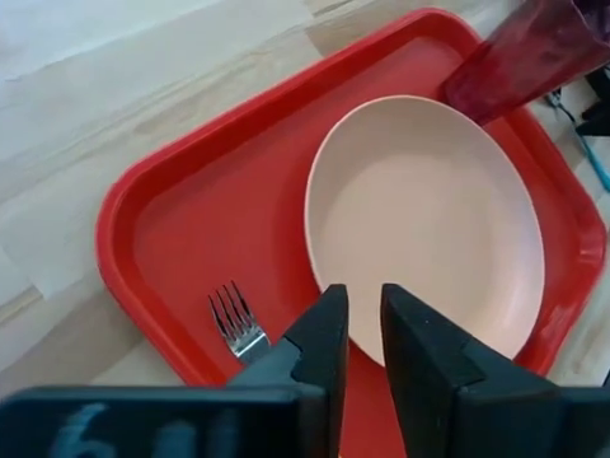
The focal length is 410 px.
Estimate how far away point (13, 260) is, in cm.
25.0
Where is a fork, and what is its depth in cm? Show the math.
Location: (242, 331)
Opposite edges: (222, 333), (253, 314)
Size in the image = √((253 - 222)² + (333 - 314)²) = 36 px
Actual size ≈ 2.6 cm
Distance from the camera = focal length · actual size / size in the image = 410 · 2.6 / 36 = 29.6 cm
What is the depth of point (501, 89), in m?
0.384
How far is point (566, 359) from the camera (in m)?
0.440
